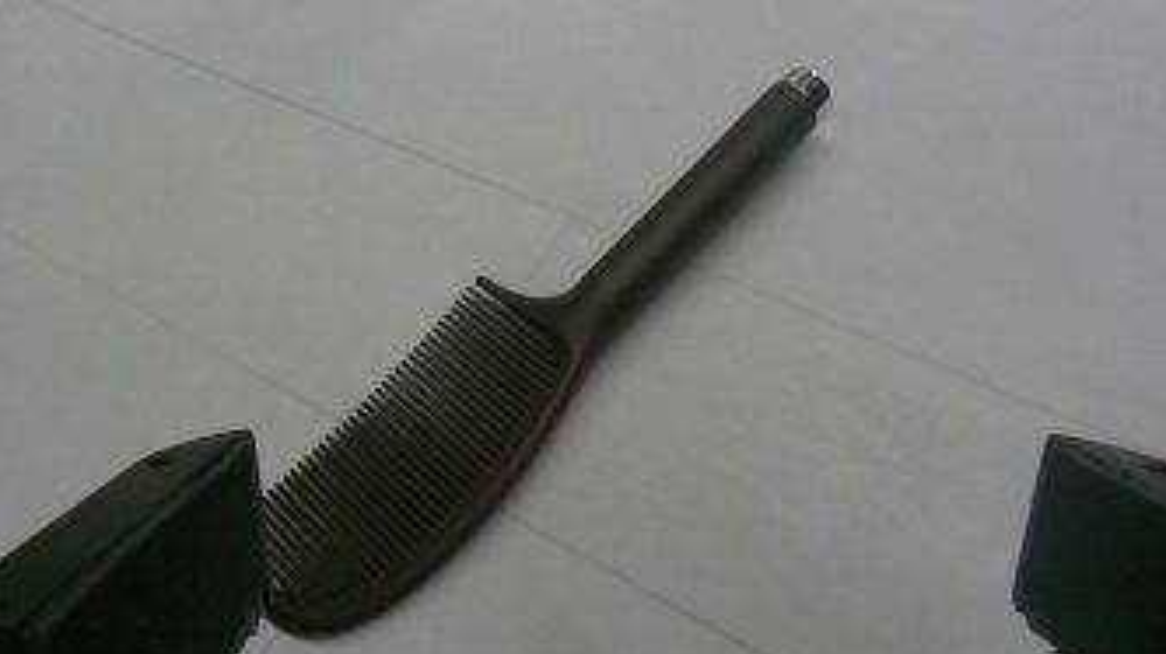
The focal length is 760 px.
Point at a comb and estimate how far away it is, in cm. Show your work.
Location: (470, 428)
Edges: (270, 614), (807, 68)
Apparent size = √((807 − 270)² + (614 − 68)²) = 766 px
True size ≈ 21.9 cm
Depth = focal length × true size ÷ apparent size = 760 × 21.9 ÷ 766 = 21.7 cm
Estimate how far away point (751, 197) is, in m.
0.236
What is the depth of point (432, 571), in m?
0.195
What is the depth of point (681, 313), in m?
0.221
